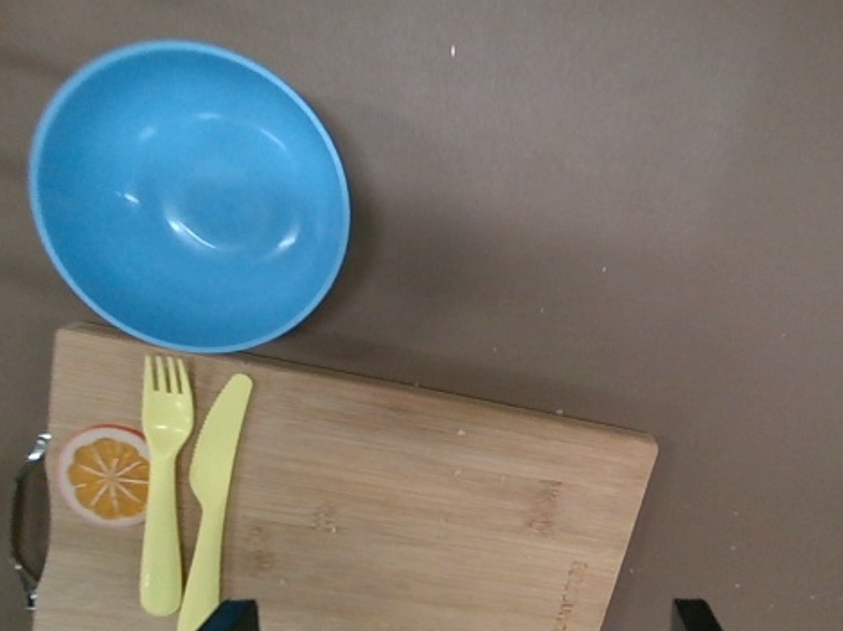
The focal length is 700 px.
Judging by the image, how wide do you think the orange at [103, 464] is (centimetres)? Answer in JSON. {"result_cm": 4.7}
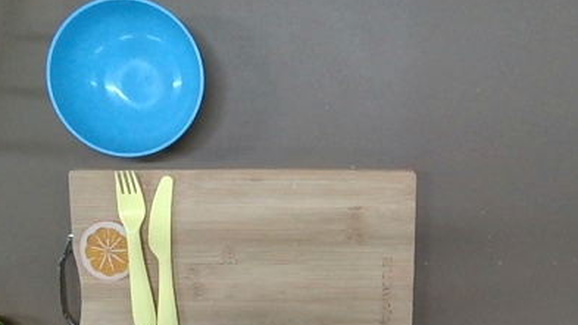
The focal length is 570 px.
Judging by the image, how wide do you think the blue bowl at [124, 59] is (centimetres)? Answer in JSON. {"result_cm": 13.1}
